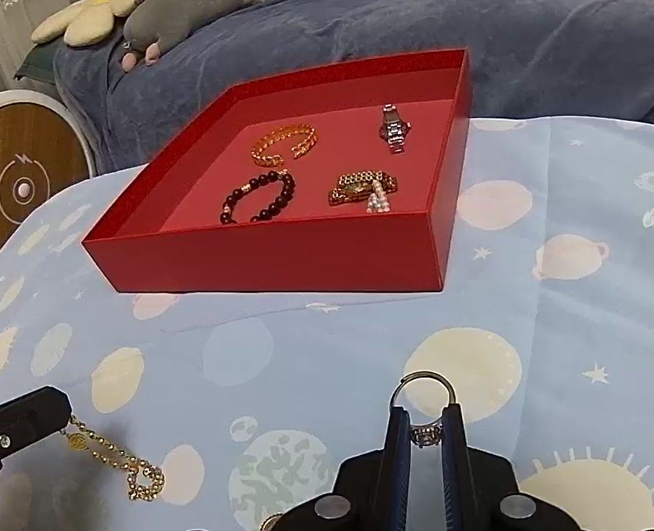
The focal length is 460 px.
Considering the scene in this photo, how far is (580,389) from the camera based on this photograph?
0.516 feet

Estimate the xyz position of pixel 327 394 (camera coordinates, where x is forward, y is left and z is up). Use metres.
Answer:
(0.198, 0.001, -0.057)

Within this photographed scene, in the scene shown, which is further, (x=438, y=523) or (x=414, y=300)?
(x=414, y=300)

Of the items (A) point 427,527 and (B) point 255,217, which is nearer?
(A) point 427,527

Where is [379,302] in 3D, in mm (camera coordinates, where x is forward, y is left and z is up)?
(227, -26, -19)

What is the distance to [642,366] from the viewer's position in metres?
0.15

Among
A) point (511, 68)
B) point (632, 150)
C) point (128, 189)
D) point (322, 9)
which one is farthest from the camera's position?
point (322, 9)

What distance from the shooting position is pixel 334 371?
8.11 inches

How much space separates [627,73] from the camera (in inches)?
22.43

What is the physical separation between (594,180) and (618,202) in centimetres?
2.6

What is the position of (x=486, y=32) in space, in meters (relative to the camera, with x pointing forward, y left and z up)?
(0.657, -0.246, 0.398)

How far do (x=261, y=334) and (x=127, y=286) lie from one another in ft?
0.43

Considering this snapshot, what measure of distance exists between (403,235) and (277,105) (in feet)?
0.97

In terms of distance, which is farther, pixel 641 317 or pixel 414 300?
pixel 414 300

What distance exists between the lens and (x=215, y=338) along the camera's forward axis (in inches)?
9.75

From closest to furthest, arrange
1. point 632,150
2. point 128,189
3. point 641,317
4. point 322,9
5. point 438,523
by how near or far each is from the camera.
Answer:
point 438,523, point 641,317, point 632,150, point 128,189, point 322,9

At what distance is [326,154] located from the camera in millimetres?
365

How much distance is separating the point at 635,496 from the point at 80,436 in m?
0.25

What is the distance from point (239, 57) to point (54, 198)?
495 millimetres

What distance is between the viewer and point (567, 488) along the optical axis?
131 mm

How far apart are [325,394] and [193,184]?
0.27m

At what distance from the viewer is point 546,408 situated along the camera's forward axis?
0.515 feet

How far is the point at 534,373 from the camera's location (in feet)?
0.56
